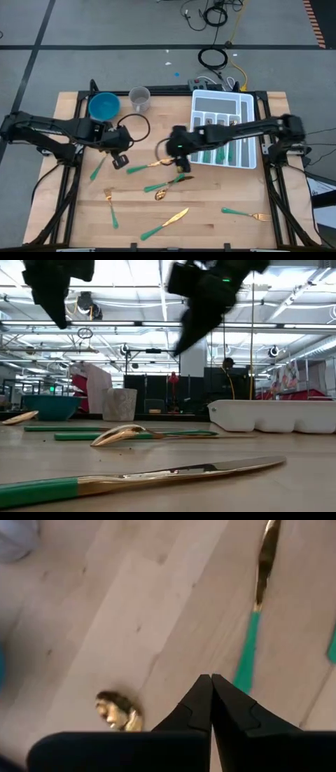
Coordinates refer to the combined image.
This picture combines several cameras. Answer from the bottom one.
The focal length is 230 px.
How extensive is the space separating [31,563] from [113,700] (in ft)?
0.671

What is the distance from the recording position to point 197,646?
27.3 cm

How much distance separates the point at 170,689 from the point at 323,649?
7.46 inches

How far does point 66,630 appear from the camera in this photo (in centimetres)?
29.7

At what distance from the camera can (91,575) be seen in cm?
29.2

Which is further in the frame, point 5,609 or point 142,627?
point 5,609

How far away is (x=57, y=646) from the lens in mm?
299

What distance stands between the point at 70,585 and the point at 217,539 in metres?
0.191

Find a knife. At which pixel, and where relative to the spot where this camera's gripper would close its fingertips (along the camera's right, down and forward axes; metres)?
(257,611), offset (0.087, -0.062, 0.155)

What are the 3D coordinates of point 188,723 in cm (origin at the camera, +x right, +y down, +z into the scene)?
(0.6, 2.1, 6.1)

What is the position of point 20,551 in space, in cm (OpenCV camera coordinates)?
(-17.6, -11.3, 28.9)

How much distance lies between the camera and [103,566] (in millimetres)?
290

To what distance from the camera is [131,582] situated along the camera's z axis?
285mm

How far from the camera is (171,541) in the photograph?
27.8 centimetres

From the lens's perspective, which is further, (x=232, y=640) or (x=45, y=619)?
(x=45, y=619)

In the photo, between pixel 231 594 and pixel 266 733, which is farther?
pixel 231 594

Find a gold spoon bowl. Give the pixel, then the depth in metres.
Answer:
(118, 711), 0.262 metres

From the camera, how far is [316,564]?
254mm

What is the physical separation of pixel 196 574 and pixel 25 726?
0.291 metres
